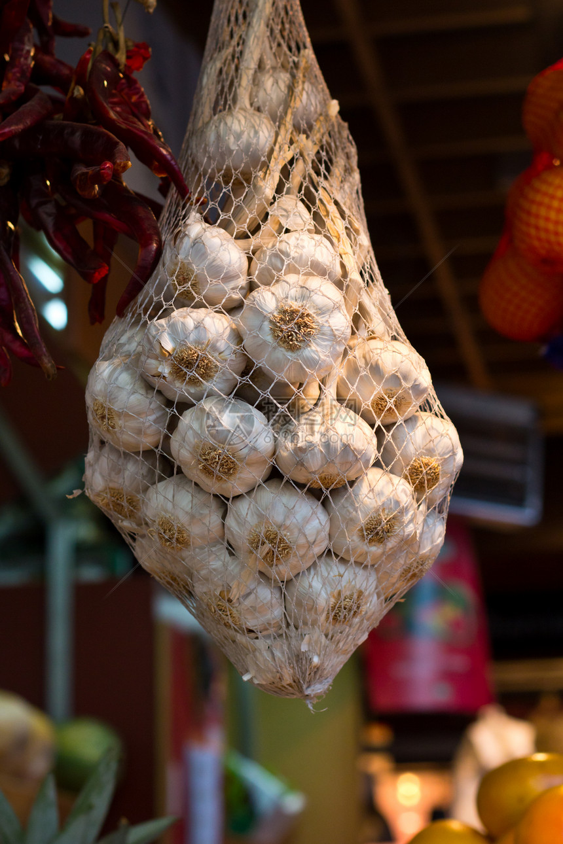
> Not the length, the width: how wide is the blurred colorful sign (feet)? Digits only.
0.7
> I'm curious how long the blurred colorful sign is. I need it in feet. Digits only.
1.1
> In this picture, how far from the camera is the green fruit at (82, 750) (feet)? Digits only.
5.1
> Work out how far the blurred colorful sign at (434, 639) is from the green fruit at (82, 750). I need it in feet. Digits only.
3.1
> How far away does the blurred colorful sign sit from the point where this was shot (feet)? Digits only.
7.7
